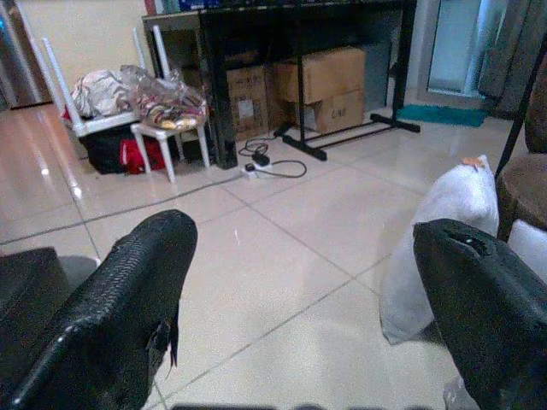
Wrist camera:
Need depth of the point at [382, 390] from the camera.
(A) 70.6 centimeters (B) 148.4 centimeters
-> A
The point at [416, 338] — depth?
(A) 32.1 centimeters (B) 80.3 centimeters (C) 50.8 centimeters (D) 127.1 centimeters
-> B
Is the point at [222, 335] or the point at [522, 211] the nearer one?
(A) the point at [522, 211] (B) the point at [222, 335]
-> A
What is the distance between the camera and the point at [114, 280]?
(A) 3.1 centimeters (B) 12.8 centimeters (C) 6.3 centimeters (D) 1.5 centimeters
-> C
